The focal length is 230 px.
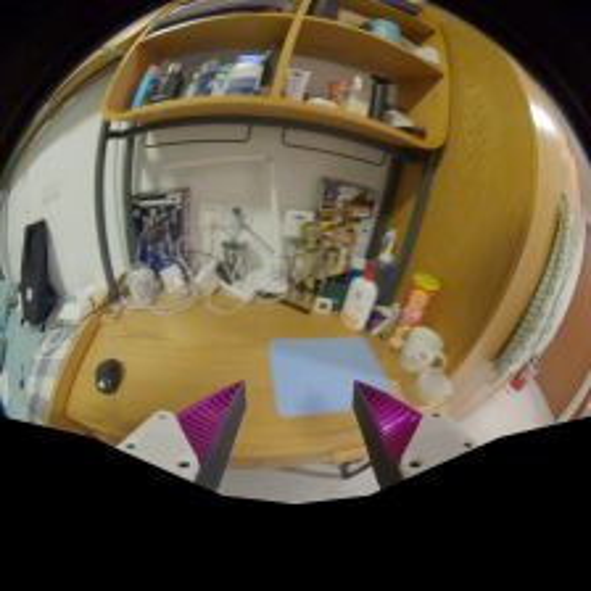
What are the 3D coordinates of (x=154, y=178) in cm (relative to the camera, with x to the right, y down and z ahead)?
(-46.9, -38.6, 58.2)

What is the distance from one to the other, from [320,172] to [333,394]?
2.115 feet

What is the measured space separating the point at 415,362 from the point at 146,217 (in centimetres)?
86.6

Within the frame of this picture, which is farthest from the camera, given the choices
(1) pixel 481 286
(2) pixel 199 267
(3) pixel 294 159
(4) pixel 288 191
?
(2) pixel 199 267

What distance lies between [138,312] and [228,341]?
30.3 centimetres

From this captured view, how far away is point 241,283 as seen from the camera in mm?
684

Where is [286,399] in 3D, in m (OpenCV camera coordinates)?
(-0.019, 0.210, 0.429)

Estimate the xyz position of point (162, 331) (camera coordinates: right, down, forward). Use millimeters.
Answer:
(-348, 95, 524)

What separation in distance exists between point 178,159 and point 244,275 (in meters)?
0.458

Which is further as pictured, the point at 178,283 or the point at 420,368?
the point at 178,283

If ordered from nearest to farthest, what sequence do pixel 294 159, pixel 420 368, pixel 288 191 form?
pixel 420 368
pixel 294 159
pixel 288 191

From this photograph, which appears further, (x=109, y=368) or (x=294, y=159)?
(x=294, y=159)

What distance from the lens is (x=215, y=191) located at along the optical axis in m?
0.654

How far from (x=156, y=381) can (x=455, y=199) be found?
80.7 centimetres

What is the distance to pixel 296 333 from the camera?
0.599m

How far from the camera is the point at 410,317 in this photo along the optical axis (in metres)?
0.531

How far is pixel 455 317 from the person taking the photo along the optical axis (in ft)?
1.508

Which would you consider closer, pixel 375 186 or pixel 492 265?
pixel 492 265

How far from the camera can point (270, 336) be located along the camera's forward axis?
1.895 ft

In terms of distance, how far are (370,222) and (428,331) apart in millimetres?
396

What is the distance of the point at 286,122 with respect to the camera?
1.508 feet

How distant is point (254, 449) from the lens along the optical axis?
32.9 cm

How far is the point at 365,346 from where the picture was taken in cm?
58.5
